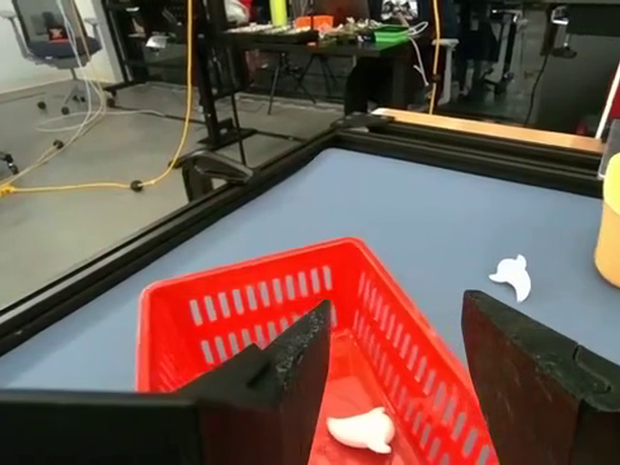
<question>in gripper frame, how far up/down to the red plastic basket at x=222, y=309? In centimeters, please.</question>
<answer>down: 5.3 centimeters</answer>
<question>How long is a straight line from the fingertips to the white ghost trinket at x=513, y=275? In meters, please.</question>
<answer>approx. 0.200 meters</answer>
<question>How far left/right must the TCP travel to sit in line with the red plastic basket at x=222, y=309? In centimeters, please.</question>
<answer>left: 7.5 centimeters</answer>
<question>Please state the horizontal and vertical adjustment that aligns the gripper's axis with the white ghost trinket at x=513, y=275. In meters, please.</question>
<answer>right: 0.101 meters, then down: 0.066 meters</answer>
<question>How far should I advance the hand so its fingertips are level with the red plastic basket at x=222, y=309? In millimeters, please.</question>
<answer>approx. 92 millimeters</answer>
